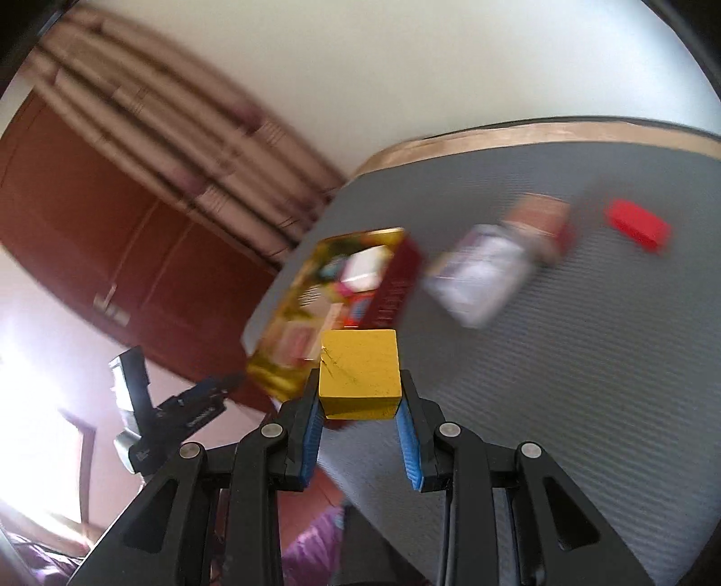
Q1. Would you say the box at 279,365 is closer to the viewer than the yellow cube at 359,385, or farther from the viewer?
A1. Farther.

Q2. The yellow cube at 359,385 wider than 1.6 cm?
A2. Yes.

